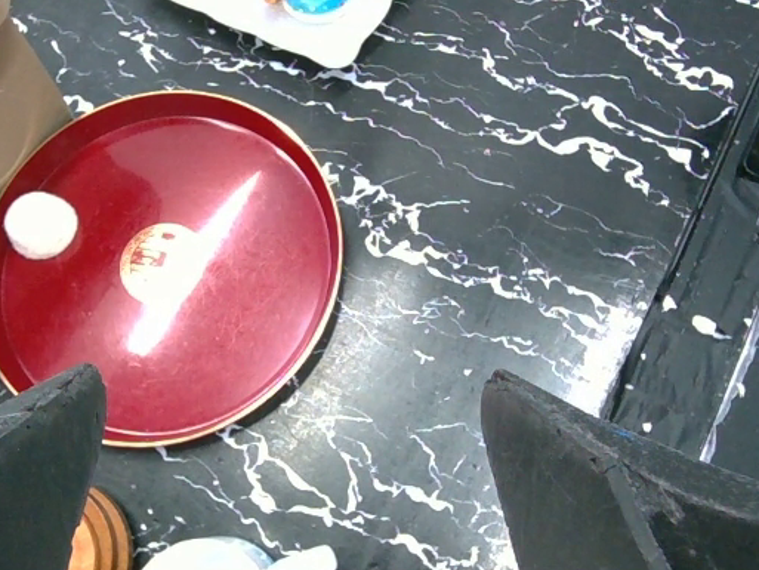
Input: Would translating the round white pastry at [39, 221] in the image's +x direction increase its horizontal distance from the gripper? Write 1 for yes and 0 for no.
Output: 0
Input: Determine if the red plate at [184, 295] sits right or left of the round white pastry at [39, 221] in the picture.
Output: right
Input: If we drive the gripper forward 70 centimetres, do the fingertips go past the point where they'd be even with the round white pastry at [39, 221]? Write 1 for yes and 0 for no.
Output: 1
